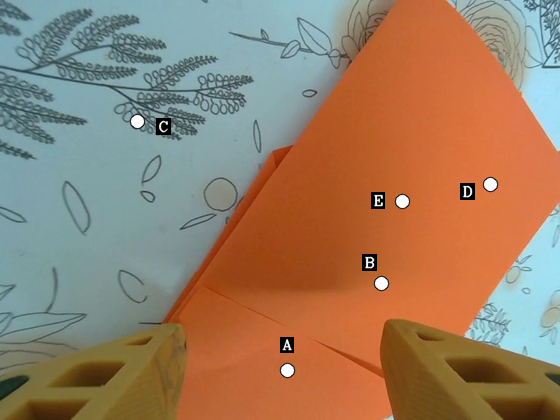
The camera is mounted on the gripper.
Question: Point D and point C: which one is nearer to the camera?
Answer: Point C.

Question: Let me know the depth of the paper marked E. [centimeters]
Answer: 11.0 centimeters.

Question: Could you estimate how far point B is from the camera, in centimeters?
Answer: 11.5 centimeters.

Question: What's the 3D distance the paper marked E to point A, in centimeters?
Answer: 6.6 centimeters.

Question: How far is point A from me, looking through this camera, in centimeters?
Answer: 11.2 centimeters.

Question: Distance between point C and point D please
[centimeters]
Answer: 11.4 centimeters.

